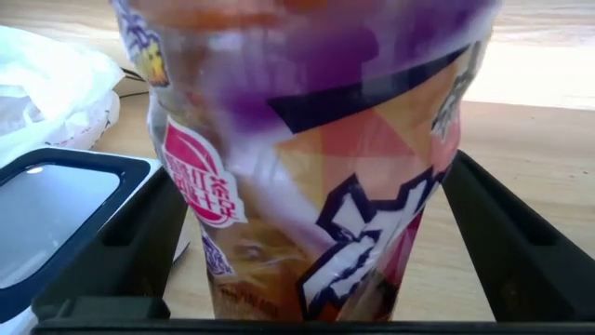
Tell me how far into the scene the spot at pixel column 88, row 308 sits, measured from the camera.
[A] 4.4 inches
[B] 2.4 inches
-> B
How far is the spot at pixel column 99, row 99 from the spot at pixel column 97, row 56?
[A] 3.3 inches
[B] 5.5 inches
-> A
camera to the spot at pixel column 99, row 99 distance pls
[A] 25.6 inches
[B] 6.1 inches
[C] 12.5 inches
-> C
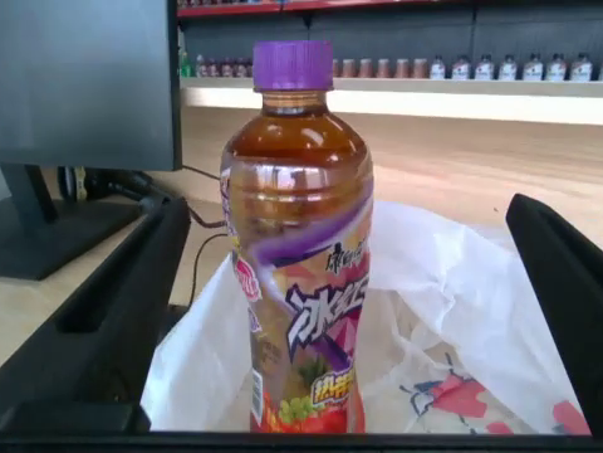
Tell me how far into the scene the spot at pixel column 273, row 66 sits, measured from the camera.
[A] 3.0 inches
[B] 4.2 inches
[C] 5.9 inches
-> C
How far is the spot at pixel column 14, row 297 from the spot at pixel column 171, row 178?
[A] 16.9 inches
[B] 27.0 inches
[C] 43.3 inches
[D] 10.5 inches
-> D
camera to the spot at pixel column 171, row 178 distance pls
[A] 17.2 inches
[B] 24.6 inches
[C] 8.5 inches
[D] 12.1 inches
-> B
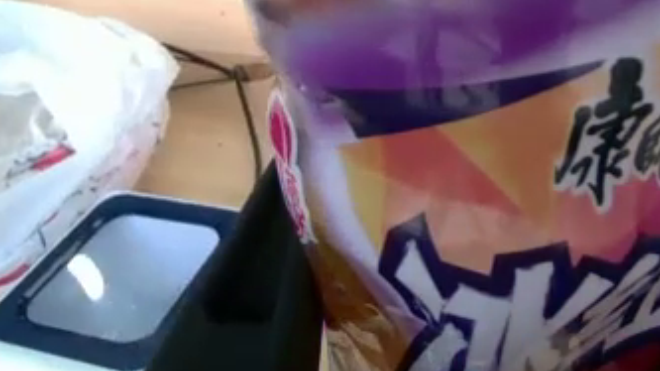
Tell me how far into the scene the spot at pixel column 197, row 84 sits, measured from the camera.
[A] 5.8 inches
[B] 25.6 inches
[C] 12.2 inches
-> B
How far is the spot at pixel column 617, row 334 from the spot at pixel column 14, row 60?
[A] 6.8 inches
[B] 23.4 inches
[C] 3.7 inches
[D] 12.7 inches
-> B
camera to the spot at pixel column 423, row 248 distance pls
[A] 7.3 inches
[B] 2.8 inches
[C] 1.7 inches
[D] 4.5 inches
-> B
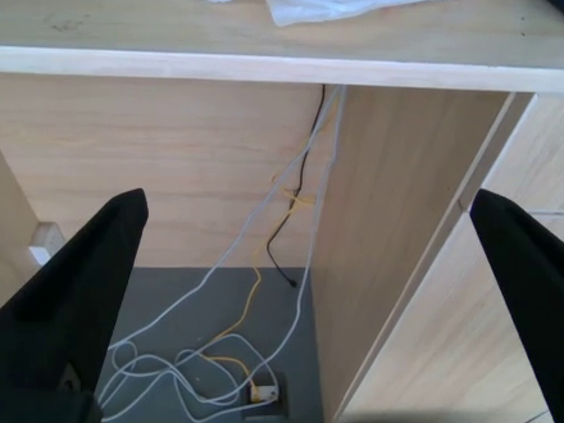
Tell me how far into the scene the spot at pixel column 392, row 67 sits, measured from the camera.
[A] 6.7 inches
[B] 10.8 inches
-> B
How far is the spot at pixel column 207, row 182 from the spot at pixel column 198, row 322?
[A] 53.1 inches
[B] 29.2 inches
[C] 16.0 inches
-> C
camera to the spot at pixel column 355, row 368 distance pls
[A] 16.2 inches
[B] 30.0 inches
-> B
